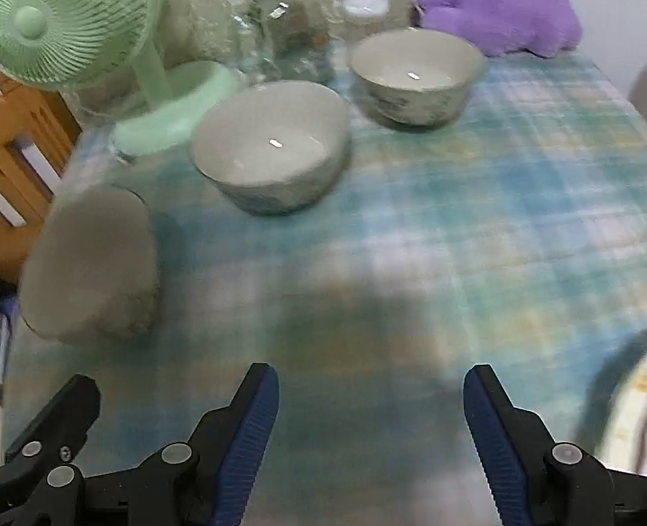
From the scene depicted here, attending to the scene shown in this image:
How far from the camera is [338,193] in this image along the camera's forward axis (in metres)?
0.346

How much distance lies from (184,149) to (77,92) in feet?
0.954

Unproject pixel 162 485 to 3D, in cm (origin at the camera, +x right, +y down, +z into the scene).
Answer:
(-3.3, 4.3, 6.7)

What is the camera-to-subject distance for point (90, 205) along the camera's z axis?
11.51 inches

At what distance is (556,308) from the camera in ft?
0.844

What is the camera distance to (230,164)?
33.1cm

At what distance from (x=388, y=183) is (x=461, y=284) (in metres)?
0.112

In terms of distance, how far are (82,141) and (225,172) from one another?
1.029ft

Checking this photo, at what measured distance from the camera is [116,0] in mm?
249

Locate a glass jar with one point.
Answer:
(290, 20)

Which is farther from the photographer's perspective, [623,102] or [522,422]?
[623,102]

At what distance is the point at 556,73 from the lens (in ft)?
1.353

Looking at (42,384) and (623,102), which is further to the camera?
(623,102)

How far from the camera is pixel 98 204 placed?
292 mm

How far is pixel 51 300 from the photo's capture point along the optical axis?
0.856 feet

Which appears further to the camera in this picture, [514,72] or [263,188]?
[514,72]

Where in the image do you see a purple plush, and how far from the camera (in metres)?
(503,7), 0.390 metres

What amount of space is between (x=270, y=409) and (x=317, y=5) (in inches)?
15.72

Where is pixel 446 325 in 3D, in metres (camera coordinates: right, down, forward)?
(0.083, 0.042, 0.266)
